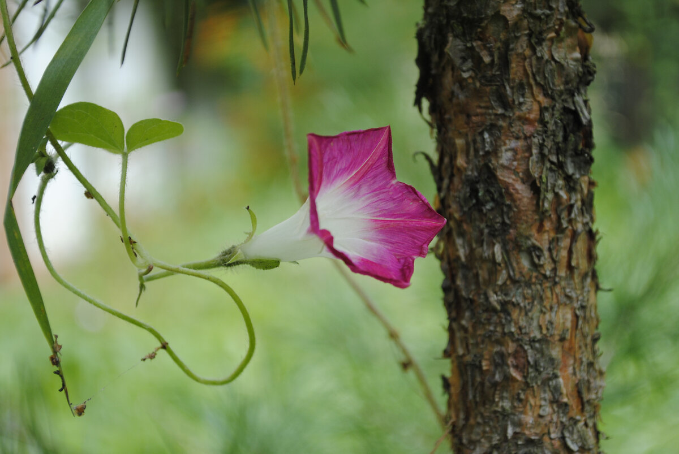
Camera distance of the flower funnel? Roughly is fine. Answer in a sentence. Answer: The photo places the flower funnel at a depth of 9 inches.
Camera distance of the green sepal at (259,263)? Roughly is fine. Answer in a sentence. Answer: The photo places the green sepal at (259,263) at a depth of 9 inches.
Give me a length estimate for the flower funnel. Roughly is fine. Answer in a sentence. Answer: The maximum extent of the flower funnel is roughly 2 inches.
